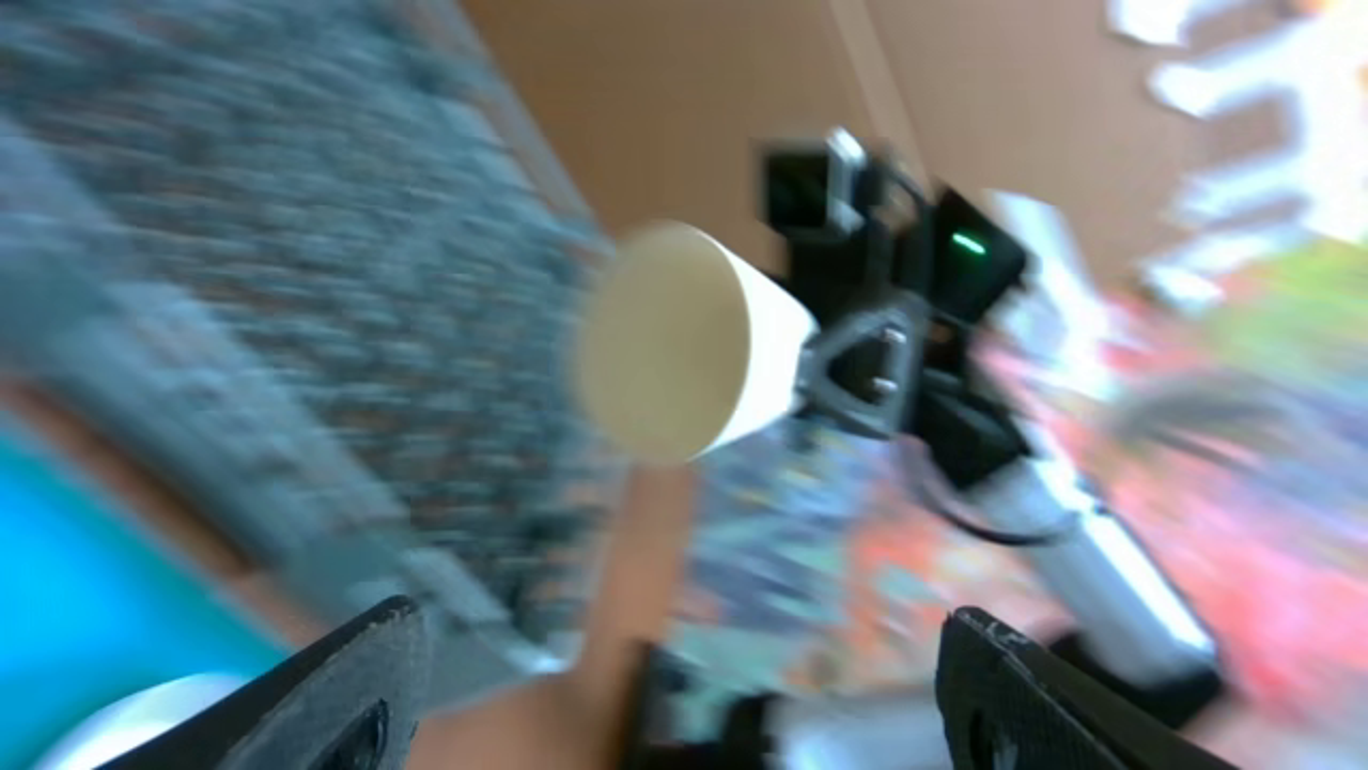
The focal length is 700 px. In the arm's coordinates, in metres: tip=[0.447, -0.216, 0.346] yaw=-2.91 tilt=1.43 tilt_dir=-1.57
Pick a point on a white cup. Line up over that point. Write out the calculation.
White cup: at (695, 330)
Going straight down, the gripper lands: left of the image
Offset right in the image ≈ 0.041 m
Offset up in the image ≈ 0.130 m
Image right, in the arm's axes = (cos(yaw), sin(yaw)) = (cos(-2.91), sin(-2.91)) = (-0.973, -0.230)
Image up, in the arm's axes = (-sin(yaw), cos(yaw)) = (0.230, -0.973)
Move = offset right · image right + offset up · image up = 0.041 · (-0.973, -0.230) + 0.130 · (0.230, -0.973) = (-0.010, -0.136) m
New position = tip + move = (0.447, -0.216) + (-0.010, -0.136) = (0.437, -0.352) m
Length of the move = √((-0.010)² + (-0.136)²) = 0.136 m
Already lined up (within 0.02 m)? 0.136 ≥ 0.02, so no
